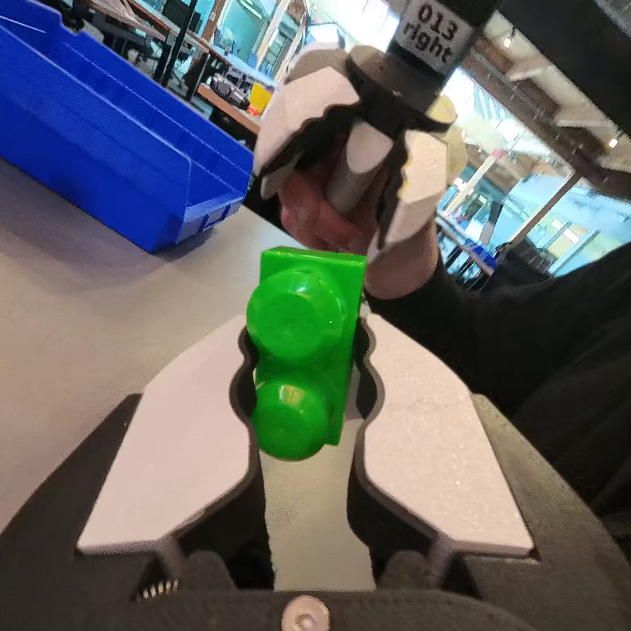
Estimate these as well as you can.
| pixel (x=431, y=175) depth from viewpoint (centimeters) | 19.8 |
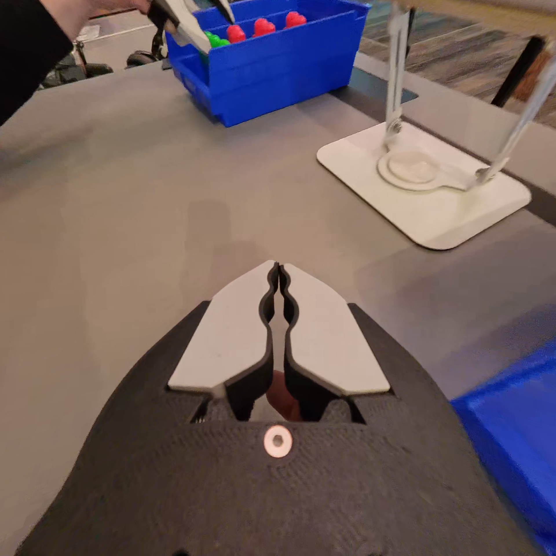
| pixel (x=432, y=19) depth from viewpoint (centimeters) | 302.7 |
